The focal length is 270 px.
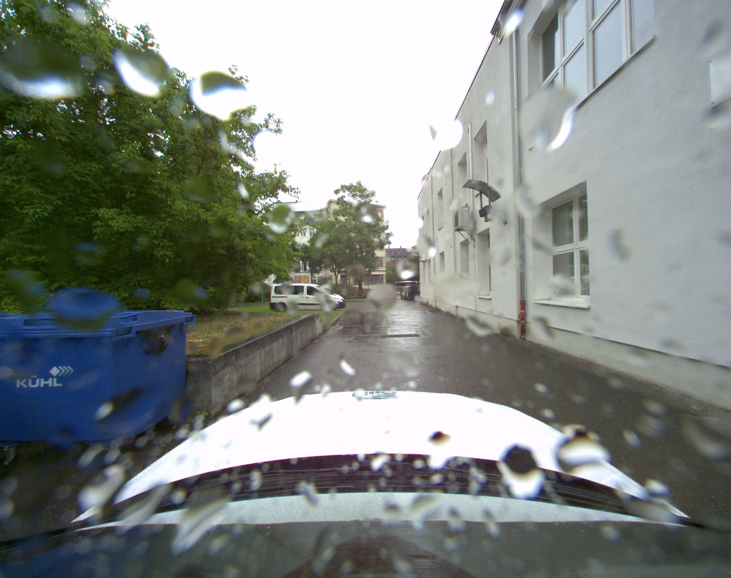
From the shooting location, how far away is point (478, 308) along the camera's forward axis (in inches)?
393

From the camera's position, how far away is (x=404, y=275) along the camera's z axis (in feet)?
248

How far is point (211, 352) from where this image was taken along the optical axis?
11.8 ft

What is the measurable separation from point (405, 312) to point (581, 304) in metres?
10.7

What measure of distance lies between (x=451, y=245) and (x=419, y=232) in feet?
34.3

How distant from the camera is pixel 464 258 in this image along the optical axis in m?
12.1

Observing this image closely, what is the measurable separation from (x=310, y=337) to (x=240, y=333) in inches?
123

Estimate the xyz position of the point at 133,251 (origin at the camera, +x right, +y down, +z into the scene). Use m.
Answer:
(-5.19, -0.77, 5.99)

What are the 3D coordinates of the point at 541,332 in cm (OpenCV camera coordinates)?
(408, 107, 655)

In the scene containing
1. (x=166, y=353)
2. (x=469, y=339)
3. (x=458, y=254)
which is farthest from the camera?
(x=458, y=254)

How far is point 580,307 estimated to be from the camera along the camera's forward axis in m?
5.13

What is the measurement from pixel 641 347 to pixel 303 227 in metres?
7.49

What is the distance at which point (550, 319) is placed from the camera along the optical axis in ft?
20.0

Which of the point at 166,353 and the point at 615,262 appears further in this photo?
the point at 615,262

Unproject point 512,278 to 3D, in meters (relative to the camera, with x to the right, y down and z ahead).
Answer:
(3.88, -0.23, 7.45)

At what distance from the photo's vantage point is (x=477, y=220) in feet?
32.7

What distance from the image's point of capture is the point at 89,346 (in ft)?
7.49

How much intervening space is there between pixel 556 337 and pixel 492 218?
13.7ft

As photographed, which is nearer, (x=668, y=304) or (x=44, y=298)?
(x=668, y=304)

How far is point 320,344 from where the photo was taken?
7.67m

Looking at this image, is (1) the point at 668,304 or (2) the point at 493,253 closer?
(1) the point at 668,304

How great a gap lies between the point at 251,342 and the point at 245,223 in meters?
4.95

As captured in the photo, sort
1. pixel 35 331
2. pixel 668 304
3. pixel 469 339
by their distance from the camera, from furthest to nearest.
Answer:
pixel 469 339 > pixel 668 304 > pixel 35 331
